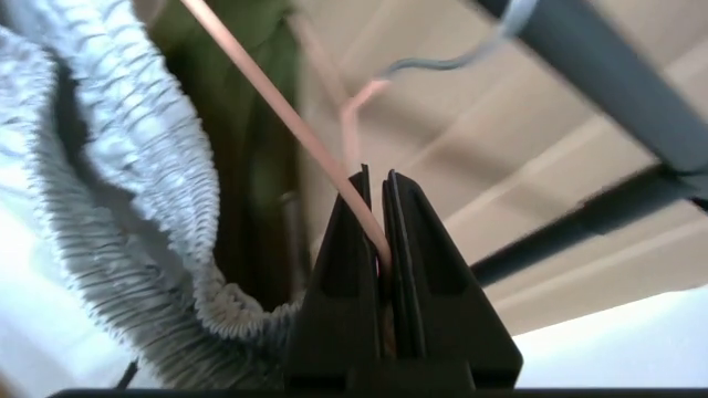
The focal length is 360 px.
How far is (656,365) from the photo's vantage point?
797mm

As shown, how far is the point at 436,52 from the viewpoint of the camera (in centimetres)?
41.3

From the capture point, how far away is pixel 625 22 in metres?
0.397

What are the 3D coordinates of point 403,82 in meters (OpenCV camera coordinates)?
(0.064, -0.146, 0.448)

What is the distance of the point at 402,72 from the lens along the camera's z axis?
1.423 ft

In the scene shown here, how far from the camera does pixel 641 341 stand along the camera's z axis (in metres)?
0.825

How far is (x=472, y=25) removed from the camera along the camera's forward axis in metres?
0.390

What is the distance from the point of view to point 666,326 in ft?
2.609

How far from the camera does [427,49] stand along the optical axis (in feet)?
1.338

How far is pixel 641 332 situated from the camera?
32.60 inches
